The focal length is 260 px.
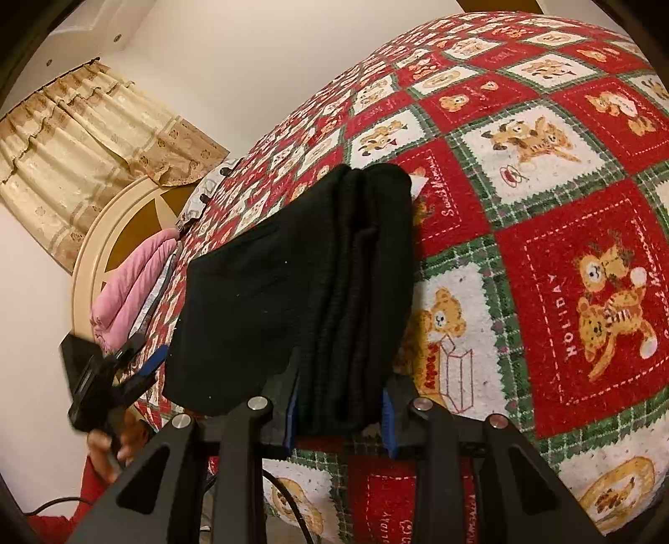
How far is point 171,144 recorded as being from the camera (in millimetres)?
1338

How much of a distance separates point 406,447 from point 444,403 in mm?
39

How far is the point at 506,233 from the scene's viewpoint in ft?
0.321

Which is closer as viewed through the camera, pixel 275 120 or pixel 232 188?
pixel 232 188

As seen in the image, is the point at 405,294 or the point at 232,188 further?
the point at 232,188

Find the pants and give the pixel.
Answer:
(317, 284)

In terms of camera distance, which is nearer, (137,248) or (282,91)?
(137,248)

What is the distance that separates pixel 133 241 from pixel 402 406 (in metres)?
1.539

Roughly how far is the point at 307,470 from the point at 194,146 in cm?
209.2

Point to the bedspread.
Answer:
[564, 217]

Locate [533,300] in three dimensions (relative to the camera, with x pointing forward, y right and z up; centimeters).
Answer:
(8.2, 7.9, -0.5)

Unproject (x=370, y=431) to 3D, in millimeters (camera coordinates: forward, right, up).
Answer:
(111, 16, -69)

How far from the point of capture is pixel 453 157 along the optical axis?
134mm

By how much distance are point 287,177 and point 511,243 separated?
0.357 meters

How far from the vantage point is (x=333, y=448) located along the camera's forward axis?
120mm

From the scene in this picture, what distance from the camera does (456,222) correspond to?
0.119 m

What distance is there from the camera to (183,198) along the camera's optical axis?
1.395 metres

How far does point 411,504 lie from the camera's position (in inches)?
3.19

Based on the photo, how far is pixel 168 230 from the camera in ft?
3.061
